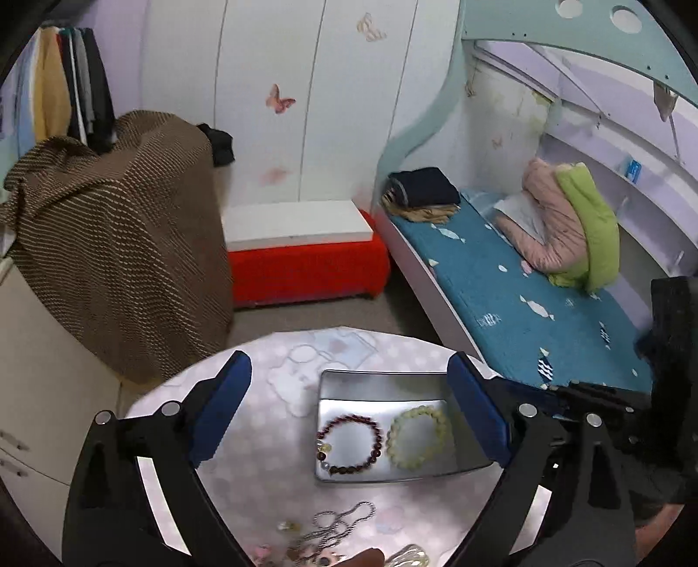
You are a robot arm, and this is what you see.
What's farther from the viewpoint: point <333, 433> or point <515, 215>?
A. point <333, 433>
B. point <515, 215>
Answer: B. point <515, 215>
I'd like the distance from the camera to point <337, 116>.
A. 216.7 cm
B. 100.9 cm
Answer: B. 100.9 cm
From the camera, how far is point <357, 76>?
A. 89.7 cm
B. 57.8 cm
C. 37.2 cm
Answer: A. 89.7 cm
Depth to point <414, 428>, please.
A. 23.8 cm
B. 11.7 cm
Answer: A. 23.8 cm
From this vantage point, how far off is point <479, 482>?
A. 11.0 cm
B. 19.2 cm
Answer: B. 19.2 cm
